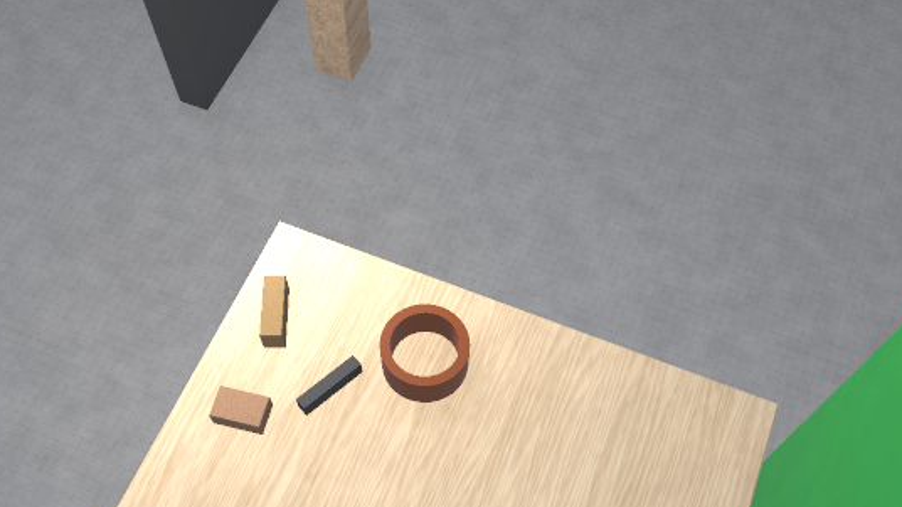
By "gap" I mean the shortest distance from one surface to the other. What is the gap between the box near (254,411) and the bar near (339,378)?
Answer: 2.8 centimeters.
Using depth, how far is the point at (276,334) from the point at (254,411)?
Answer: 9.0 centimeters.
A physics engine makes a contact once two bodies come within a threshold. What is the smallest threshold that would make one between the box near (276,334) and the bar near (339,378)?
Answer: 6.5 centimeters.
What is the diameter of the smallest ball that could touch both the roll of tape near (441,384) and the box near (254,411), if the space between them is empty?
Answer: 12.6 centimeters.
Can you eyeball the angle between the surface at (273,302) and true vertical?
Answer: 89°.
